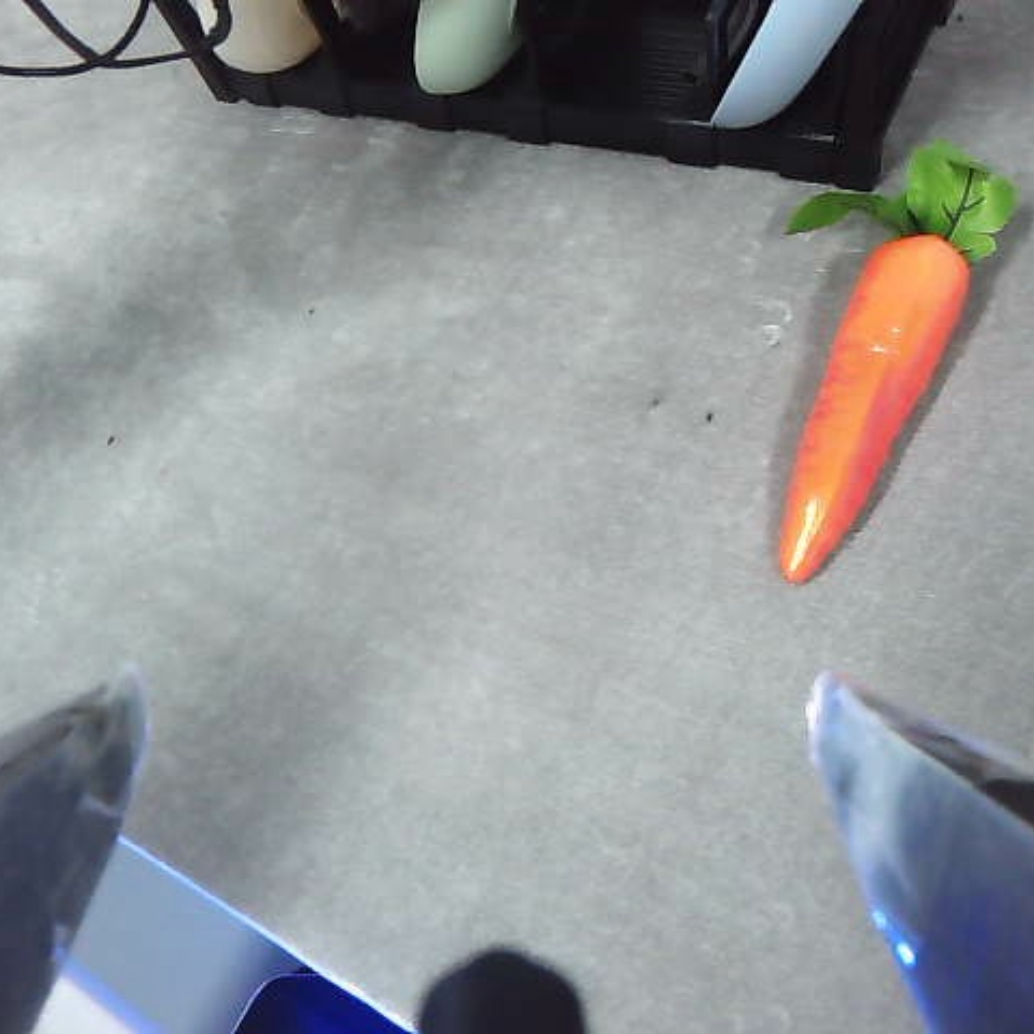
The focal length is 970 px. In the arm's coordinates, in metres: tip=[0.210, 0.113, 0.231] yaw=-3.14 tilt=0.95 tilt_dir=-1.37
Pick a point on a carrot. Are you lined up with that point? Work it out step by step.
Carrot: pixel (903, 313)
Going straight down, the gripper lands at: (655, 946)
Gap right in the picture ≈ 0.112 m
Gap up in the picture ≈ 0.205 m
Picture right, in the arm's axes = (cos(yaw), sin(yaw)) = (cos(-3.14), sin(-3.14)) = (-1.000, -0.002)
Picture up, in the arm's axes = (-sin(yaw), cos(yaw)) = (0.002, -1.000)
Move = gap right * picture right + gap up * picture up = 0.112 * (-1.000, -0.002) + 0.205 * (0.002, -1.000) = (-0.112, -0.205) m
Target = tip + move = (0.210, 0.113) + (-0.112, -0.205) = (0.098, -0.092) m
Distance to move = sqrt((-0.112)^2 + (-0.205)^2) = 0.234 m
Lined up (within 0.02 m)? 0.234 >= 0.02, so no
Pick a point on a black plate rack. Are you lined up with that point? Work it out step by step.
Black plate rack: pixel (610, 74)
Going straight down, the gripper lands at: (655, 946)
Gap right in the picture ≈ 0.014 m (as if seen from straight overhead; perspective puts the point's pixel left of the landing spot)
Gap up in the picture ≈ 0.406 m
Picture right, in the arm's axes = (cos(yaw), sin(yaw)) = (cos(-3.14), sin(-3.14)) = (-1.000, -0.002)
Picture up, in the arm's axes = (-sin(yaw), cos(yaw)) = (0.002, -1.000)
Move = gap right * picture right + gap up * picture up = 0.014 * (-1.000, -0.002) + 0.406 * (0.002, -1.000) = (-0.013, -0.406) m
Target = tip + move = (0.210, 0.113) + (-0.013, -0.406) = (0.197, -0.293) m
Distance to move = sqrt((-0.013)^2 + (-0.406)^2) = 0.406 m
Lined up (within 0.02 m)? 0.406 >= 0.02, so no
